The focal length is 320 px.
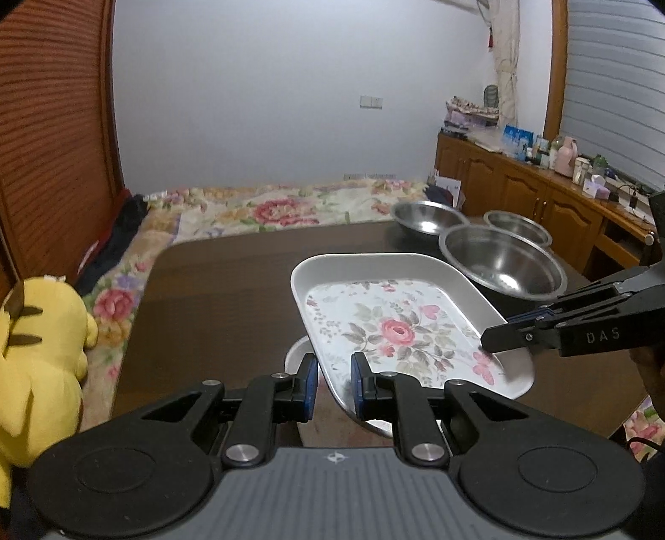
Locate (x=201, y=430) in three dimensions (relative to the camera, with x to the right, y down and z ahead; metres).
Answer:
(-0.033, 0.040, 0.067)

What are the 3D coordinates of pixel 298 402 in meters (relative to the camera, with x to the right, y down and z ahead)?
(-0.011, 0.043, 0.094)

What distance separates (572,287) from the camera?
0.390 m

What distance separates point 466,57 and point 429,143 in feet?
2.689

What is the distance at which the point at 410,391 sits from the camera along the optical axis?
0.279ft

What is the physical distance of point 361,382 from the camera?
0.105 m

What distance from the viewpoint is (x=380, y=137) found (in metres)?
2.118

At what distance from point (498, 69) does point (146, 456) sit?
251.2 cm

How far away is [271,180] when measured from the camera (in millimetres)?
2100

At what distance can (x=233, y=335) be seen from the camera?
29.3 cm

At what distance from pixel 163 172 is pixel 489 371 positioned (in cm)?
223.4

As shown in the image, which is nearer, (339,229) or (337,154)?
(339,229)

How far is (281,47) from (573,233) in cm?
197.9

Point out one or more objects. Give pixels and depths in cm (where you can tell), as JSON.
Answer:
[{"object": "dark wooden table", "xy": [220, 291], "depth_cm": 35.4}, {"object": "white rectangular tray", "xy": [397, 328], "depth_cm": 18.7}, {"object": "wooden cabinet", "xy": [524, 184], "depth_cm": 141.5}, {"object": "floral cover", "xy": [271, 210], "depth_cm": 122.8}, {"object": "yellow plush toy", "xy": [34, 353]}, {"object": "white dish", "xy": [297, 353]}]

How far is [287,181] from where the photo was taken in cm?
213.2

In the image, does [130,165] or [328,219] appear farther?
[130,165]

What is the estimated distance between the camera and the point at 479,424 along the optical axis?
6.3cm

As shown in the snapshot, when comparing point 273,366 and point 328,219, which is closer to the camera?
point 273,366
